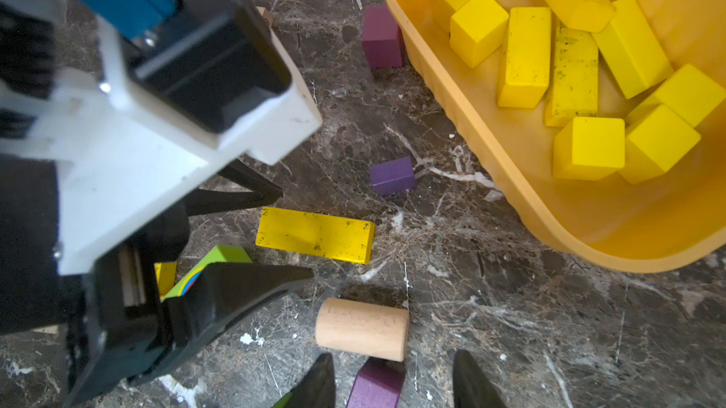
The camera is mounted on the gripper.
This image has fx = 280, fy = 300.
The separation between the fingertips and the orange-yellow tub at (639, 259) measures 125 mm.
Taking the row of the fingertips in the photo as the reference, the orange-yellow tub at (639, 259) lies above it.
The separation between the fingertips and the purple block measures 95 mm.
